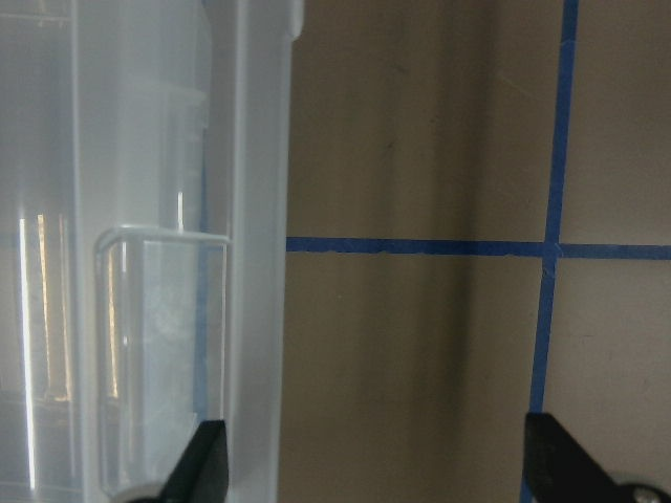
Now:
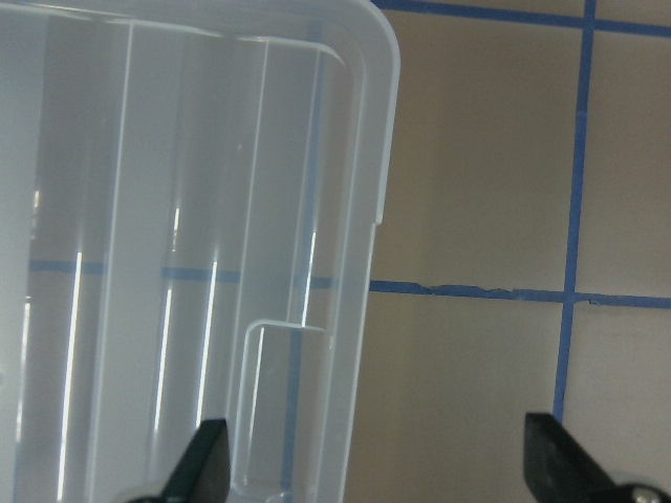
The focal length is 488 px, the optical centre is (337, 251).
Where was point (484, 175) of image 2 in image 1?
out of view
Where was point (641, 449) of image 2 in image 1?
out of view
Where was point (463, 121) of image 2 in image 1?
out of view
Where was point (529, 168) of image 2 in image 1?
out of view
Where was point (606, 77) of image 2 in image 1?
out of view
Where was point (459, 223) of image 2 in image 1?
out of view
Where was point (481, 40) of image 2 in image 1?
out of view
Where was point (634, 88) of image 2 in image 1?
out of view
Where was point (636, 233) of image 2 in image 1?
out of view
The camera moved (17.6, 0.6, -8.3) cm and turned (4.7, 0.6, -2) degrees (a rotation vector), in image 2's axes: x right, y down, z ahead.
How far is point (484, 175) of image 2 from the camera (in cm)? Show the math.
Same point in image 1: out of view, so can't triangulate
Estimated depth ~ 42.2 cm
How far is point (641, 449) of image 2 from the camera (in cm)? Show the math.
Same point in image 1: out of view, so can't triangulate
Estimated depth ~ 44.5 cm
